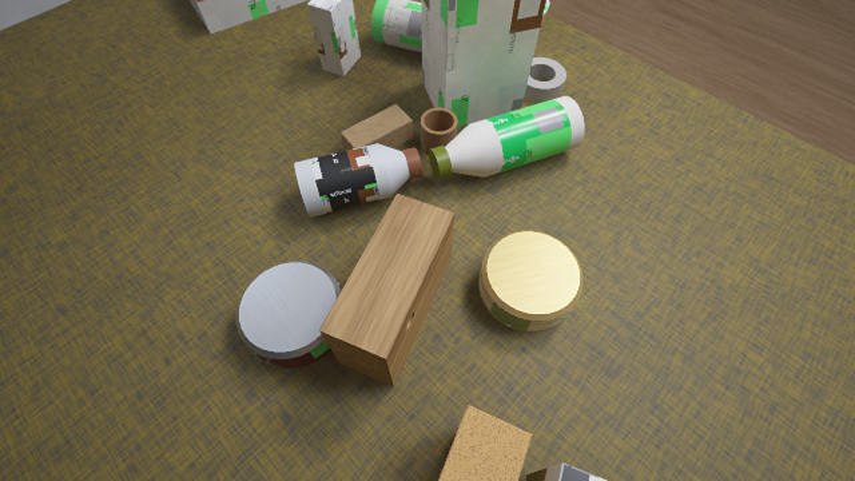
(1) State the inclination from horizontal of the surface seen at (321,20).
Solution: 90°
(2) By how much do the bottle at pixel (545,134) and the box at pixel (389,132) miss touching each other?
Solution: 4.9 cm
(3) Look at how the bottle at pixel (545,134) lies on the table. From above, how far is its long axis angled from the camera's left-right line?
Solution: 22°
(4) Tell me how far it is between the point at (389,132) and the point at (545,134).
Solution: 15.9 cm
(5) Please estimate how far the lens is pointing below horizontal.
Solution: 59°
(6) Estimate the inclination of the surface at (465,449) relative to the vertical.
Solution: 90°
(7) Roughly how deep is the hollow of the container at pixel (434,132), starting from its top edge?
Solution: 3.4 cm
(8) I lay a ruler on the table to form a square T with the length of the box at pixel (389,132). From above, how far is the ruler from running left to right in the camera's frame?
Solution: 54°
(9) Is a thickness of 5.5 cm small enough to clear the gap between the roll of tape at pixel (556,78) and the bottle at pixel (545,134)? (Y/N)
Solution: N
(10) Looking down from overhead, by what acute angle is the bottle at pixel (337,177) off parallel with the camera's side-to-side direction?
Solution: 18°
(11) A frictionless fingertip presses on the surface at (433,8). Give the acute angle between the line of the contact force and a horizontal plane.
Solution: 0°
